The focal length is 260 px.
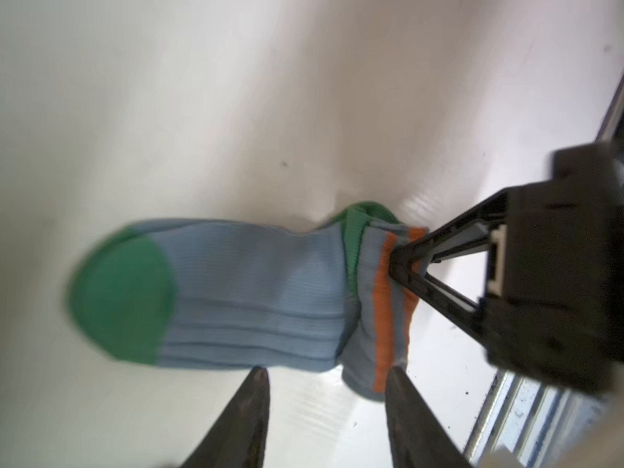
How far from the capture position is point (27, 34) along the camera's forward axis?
0.14 meters

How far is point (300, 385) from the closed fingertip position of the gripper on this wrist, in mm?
99

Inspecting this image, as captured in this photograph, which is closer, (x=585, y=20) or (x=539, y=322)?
(x=539, y=322)

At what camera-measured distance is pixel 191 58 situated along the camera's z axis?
15.6 centimetres

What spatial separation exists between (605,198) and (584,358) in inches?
1.62

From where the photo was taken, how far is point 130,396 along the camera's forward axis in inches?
6.47

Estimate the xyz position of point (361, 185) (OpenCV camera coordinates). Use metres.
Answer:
(0.034, -0.030, 0.175)

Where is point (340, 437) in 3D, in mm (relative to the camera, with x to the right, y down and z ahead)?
(21, 138, 187)

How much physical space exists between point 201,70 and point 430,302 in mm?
178

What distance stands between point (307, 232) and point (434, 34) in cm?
15.7

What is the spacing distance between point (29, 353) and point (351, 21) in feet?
0.86

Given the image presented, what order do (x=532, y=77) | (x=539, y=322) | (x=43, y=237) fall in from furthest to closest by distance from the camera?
(x=532, y=77), (x=43, y=237), (x=539, y=322)

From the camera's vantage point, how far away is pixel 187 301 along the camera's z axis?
0.531 feet

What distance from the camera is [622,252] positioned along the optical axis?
0.07 m

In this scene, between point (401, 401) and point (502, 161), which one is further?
point (502, 161)

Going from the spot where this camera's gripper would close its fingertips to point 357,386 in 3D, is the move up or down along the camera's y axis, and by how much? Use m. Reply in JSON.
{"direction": "down", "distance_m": 0.037}

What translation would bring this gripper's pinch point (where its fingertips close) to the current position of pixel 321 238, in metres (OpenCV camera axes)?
(0.001, -0.048, 0.076)

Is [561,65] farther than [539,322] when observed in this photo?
Yes

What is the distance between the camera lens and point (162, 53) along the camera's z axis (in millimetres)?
154

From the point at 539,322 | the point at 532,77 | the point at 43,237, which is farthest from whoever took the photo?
the point at 532,77

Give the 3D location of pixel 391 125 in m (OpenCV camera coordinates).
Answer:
(0.055, -0.070, 0.176)

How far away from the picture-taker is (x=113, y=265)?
0.509 ft

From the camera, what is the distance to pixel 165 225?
16.0 cm

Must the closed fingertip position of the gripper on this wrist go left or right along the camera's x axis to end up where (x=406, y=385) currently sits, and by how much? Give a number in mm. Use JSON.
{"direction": "right", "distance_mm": 24}

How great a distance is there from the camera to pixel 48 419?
0.521 feet

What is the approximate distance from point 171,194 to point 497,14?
0.841 feet
